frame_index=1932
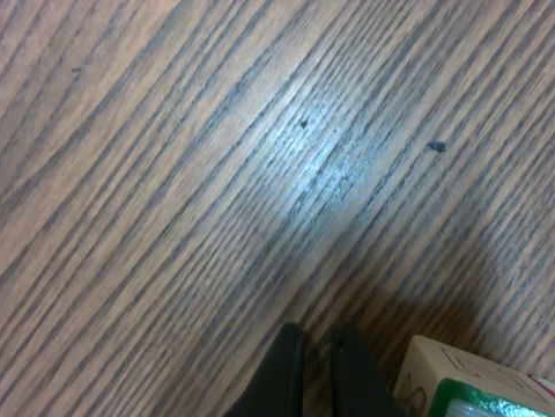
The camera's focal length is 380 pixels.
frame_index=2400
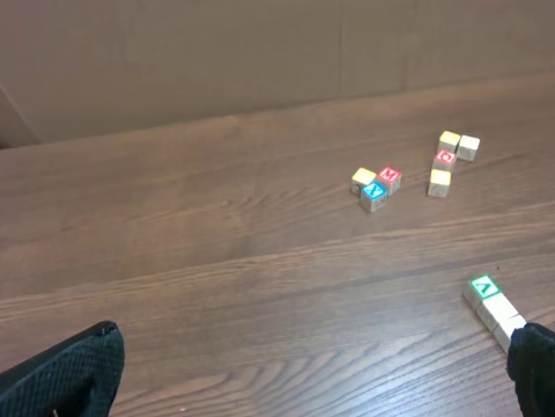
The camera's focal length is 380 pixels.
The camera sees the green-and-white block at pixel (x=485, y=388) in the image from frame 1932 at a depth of 0.06 metres.
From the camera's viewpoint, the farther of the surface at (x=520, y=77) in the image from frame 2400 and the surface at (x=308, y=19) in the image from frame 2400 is the surface at (x=520, y=77) in the image from frame 2400.
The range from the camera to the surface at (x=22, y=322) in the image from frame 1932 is 0.12 metres.
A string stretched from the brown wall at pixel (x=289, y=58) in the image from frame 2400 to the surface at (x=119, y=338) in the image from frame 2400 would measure 0.73 metres.
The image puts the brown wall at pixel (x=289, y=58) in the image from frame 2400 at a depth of 0.74 metres.
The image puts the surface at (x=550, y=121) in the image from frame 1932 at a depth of 0.09 metres.
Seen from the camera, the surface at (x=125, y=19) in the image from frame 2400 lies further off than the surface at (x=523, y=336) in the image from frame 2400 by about 0.60 metres.
